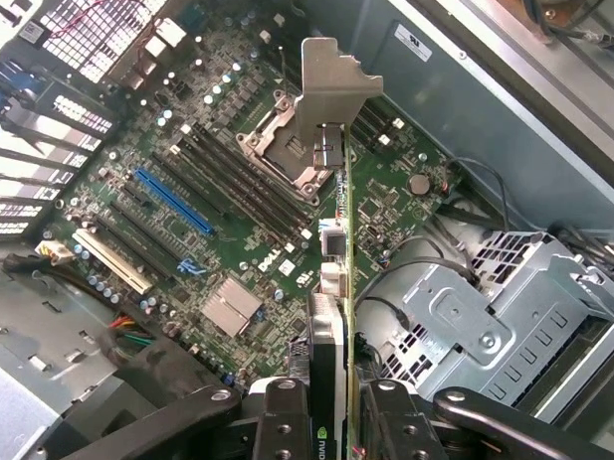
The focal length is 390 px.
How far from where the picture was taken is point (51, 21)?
0.822 feet

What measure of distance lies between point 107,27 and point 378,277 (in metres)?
0.311

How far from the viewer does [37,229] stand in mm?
378

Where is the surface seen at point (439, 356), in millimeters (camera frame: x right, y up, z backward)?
(107, -102, -311)

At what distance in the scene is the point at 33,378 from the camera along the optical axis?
24.7 centimetres

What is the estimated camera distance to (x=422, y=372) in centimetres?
31.7

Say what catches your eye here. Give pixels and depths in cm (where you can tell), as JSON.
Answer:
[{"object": "metal drive cage", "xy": [492, 313], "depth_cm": 30.9}, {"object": "motherboard", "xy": [192, 164], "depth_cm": 35.4}, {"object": "processor socket", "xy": [278, 143], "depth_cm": 37.8}, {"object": "gpu", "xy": [335, 293]}]

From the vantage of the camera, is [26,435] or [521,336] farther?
[521,336]

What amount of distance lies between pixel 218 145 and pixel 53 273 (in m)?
0.191

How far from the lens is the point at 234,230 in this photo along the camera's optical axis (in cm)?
38.1

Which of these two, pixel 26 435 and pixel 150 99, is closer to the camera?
pixel 26 435

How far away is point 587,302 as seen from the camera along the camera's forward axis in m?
0.291

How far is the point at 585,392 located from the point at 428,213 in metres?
0.196

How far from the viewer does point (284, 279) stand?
0.383m

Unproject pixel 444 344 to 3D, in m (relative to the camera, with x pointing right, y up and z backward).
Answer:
(0.109, -0.091, -0.308)

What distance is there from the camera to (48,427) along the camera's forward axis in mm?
235

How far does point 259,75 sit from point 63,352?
289 millimetres

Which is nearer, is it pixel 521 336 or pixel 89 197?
pixel 521 336
